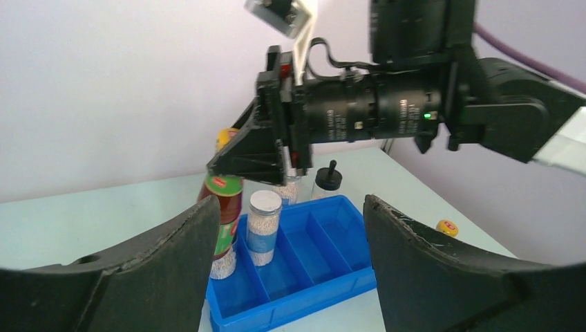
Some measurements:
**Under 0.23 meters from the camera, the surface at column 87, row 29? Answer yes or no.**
No

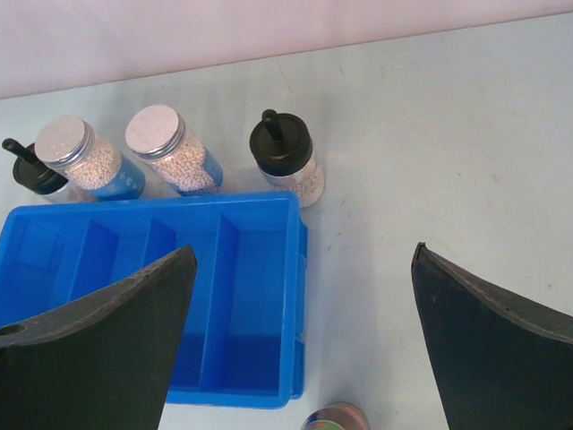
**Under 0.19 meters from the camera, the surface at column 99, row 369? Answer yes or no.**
Yes

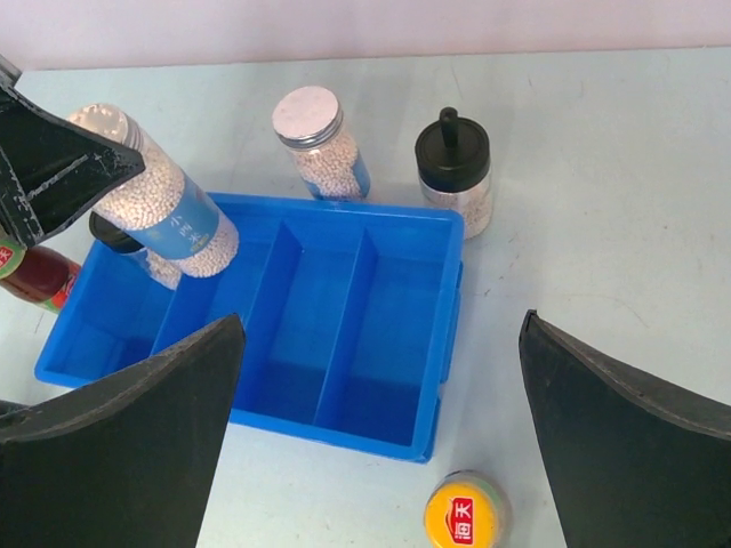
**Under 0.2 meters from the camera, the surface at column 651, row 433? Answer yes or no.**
Yes

